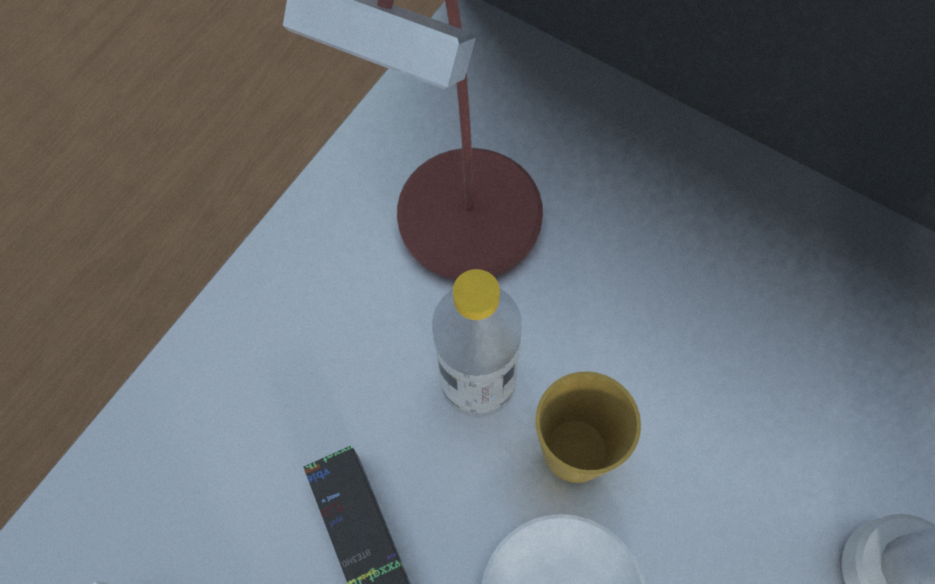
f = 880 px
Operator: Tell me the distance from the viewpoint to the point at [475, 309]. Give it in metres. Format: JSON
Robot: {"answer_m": 0.552}
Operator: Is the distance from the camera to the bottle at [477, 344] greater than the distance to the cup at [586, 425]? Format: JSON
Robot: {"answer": false}
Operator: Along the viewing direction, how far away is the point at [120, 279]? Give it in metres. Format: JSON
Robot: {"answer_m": 1.495}
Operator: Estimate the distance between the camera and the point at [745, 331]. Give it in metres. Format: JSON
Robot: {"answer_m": 0.750}
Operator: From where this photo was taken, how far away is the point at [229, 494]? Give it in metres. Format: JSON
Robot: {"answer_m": 0.705}
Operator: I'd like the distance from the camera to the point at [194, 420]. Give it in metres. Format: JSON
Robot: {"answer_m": 0.729}
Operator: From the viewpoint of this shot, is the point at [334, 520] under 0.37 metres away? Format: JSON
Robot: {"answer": false}
